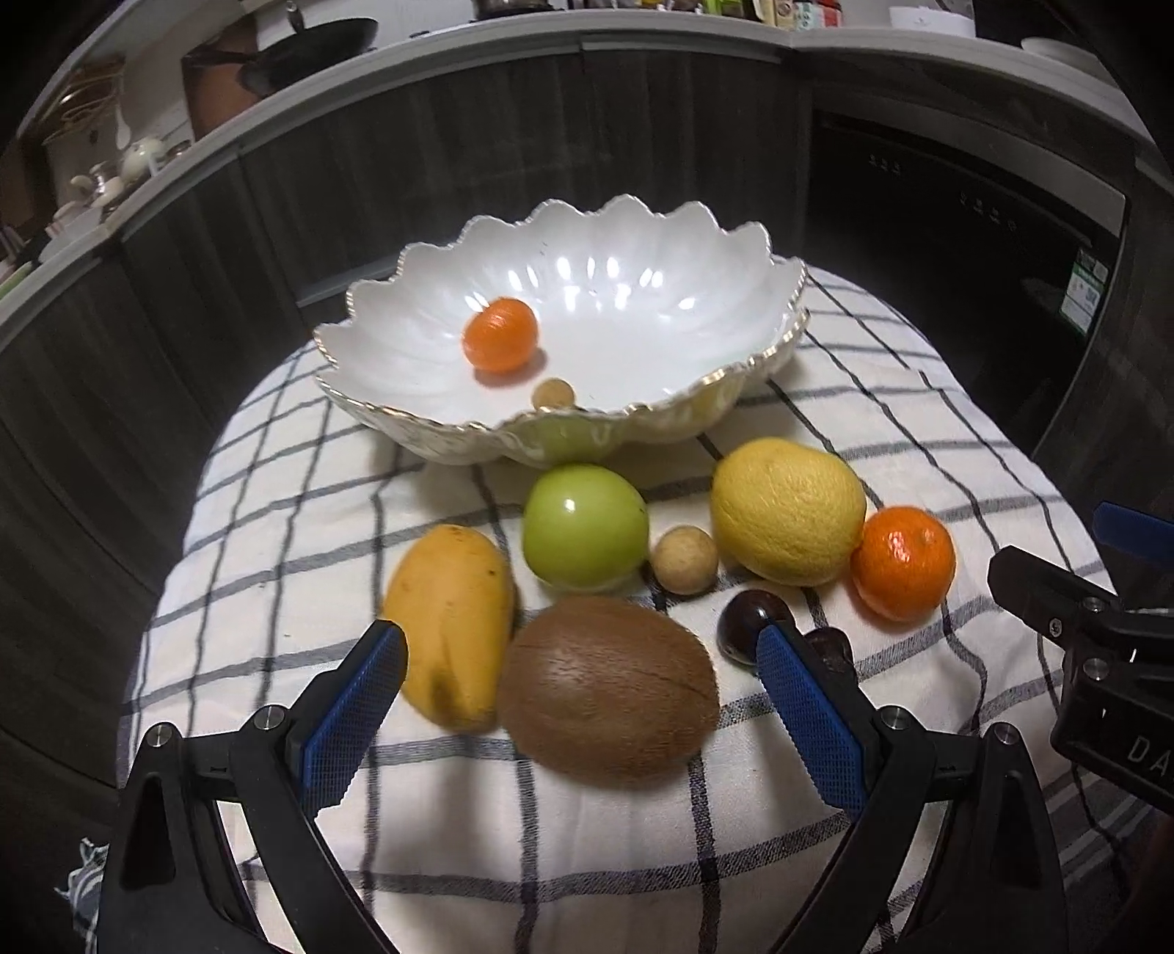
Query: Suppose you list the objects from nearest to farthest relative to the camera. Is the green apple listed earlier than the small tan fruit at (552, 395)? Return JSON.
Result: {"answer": "yes"}
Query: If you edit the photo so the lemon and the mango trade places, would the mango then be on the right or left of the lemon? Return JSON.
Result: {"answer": "right"}
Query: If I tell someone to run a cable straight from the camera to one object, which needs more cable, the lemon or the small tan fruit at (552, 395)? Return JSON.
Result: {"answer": "the small tan fruit"}
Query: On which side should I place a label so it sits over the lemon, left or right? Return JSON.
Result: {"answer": "right"}
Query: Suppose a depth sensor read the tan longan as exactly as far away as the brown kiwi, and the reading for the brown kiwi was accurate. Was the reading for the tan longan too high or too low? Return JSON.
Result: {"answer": "too low"}
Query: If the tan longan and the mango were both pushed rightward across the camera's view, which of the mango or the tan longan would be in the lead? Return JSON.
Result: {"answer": "the tan longan"}
